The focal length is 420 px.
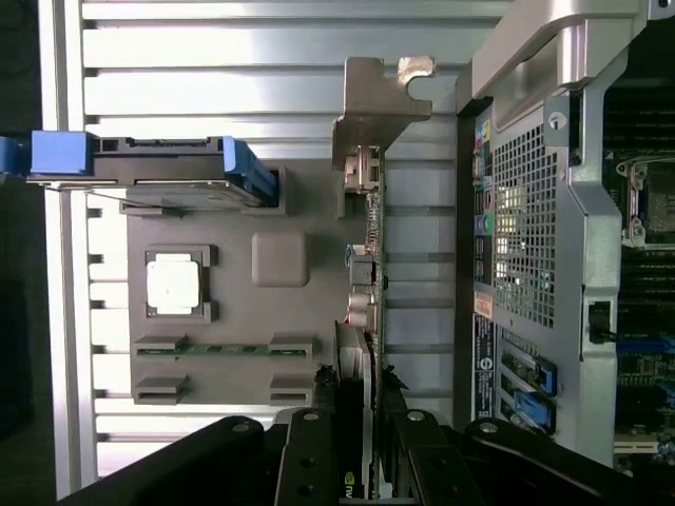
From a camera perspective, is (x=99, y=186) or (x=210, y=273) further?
(x=210, y=273)

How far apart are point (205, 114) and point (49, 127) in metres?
0.135

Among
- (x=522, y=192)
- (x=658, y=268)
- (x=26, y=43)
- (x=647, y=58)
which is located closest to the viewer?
(x=522, y=192)

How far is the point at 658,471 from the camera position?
1.103ft

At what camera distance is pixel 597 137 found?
0.200 meters

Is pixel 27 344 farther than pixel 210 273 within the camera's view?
Yes

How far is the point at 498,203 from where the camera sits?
291mm

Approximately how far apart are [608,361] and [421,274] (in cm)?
18.0

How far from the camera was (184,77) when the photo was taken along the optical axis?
354 mm

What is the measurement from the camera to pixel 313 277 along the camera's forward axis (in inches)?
13.95

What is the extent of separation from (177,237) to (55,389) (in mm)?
178

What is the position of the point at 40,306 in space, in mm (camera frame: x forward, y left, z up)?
(1281, 923, -151)

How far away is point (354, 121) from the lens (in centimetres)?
12.0

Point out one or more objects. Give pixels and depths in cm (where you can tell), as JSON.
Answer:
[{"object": "grey holder", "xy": [307, 317], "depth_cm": 35.6}, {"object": "gpu", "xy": [363, 265]}]

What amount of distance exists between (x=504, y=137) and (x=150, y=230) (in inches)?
11.29

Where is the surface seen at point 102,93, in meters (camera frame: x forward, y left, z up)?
(0.356, 0.202, 0.143)

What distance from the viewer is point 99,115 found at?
357 mm

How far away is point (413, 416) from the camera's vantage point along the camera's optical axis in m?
0.109
